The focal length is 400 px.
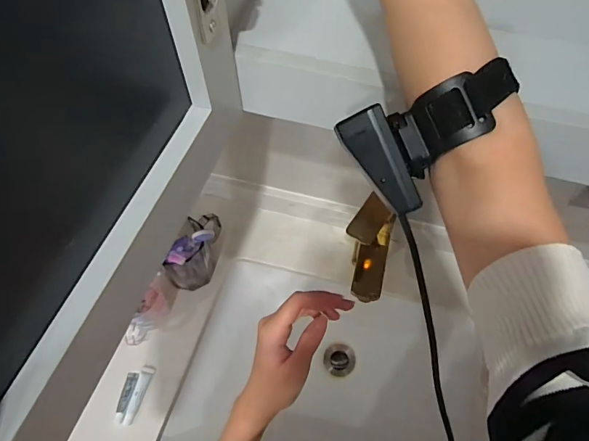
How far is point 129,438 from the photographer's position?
0.549 meters

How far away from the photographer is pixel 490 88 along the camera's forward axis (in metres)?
0.210

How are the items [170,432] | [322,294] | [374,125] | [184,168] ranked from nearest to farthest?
[374,125] < [184,168] < [322,294] < [170,432]

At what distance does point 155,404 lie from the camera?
1.903ft

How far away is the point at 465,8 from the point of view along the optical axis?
0.217m

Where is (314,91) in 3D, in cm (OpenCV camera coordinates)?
(1.7, -11.0, 34.2)

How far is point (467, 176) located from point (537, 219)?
42 millimetres

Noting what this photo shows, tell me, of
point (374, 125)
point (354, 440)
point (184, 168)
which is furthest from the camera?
point (354, 440)

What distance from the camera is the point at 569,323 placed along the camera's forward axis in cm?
17.2

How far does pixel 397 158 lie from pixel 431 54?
0.198 feet

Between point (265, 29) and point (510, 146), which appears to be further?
point (265, 29)

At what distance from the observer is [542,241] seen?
19.0 centimetres

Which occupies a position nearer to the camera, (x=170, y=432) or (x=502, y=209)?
(x=502, y=209)

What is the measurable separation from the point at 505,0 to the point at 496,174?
0.780 ft

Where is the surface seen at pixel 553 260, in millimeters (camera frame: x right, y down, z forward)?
(125, 19, 185)

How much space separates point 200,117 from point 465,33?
19.2 centimetres

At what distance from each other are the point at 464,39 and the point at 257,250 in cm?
53.3

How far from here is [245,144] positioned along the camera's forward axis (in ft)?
2.037

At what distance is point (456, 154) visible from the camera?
0.220m

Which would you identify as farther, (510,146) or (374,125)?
(374,125)

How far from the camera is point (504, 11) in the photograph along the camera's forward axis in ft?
1.151

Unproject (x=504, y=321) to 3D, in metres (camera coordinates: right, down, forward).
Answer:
(0.103, 0.049, 0.189)

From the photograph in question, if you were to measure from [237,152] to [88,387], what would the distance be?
436 mm
